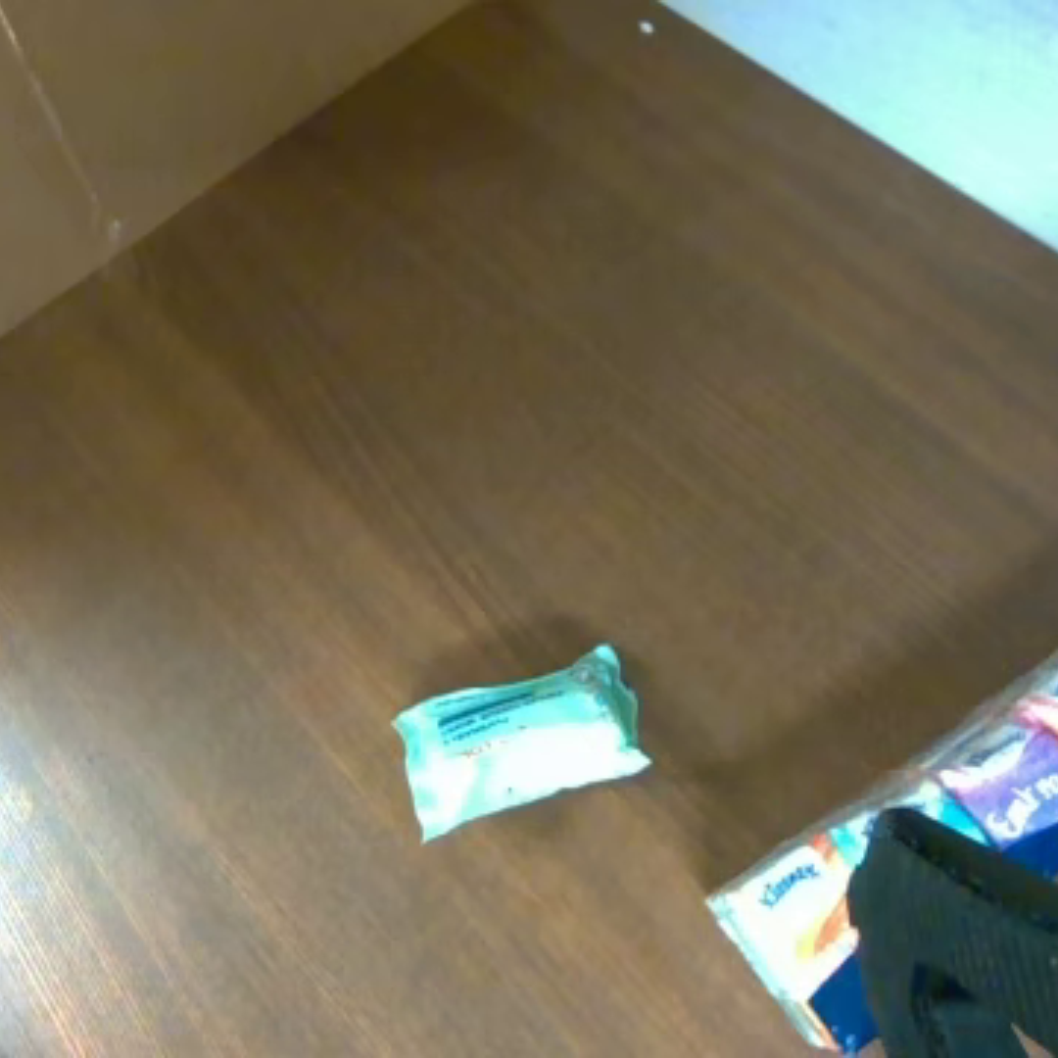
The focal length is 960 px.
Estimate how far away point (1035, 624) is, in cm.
48.8
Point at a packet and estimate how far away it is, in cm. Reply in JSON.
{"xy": [512, 745], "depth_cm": 44.3}
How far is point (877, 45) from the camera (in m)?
0.581
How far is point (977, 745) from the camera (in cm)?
42.2
